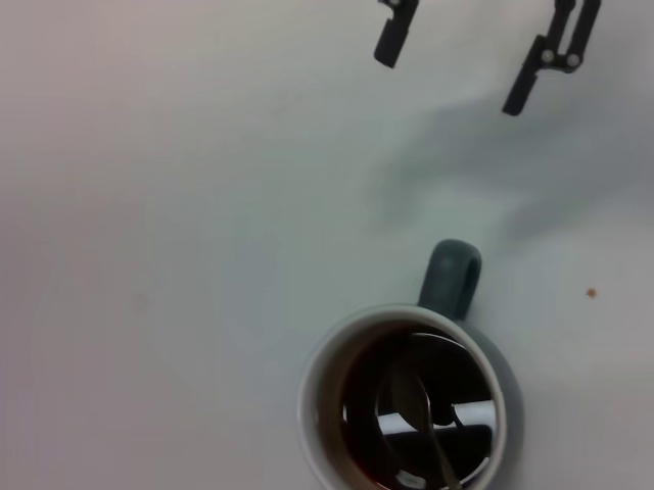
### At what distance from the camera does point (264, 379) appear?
I'd estimate 345 mm.

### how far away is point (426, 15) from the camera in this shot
Estimated at 367 mm.

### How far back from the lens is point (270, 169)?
The camera is 373 mm from point (270, 169).

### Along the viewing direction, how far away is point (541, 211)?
Close to 321 mm.

